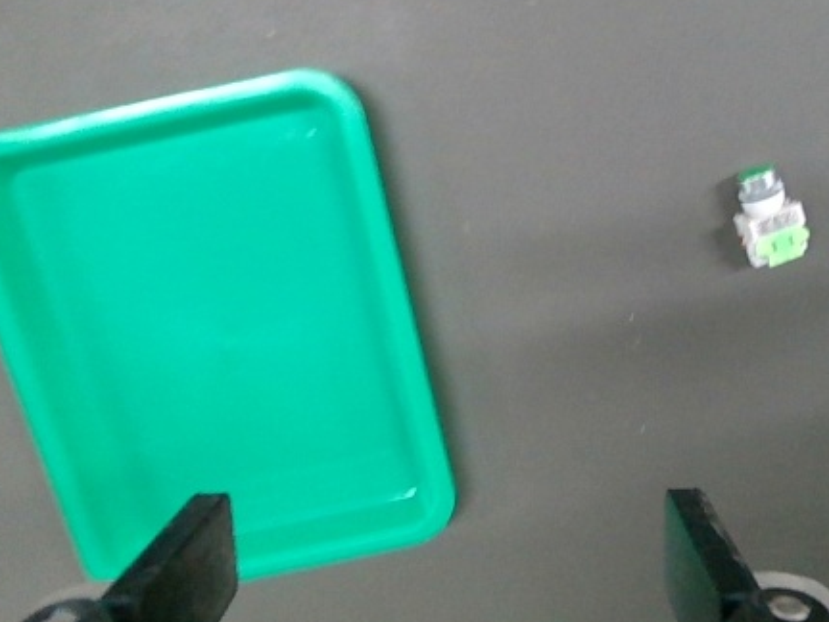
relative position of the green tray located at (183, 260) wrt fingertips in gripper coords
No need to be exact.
left 203 millimetres / up 32 millimetres / forward 338 millimetres
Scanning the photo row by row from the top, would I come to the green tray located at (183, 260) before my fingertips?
yes
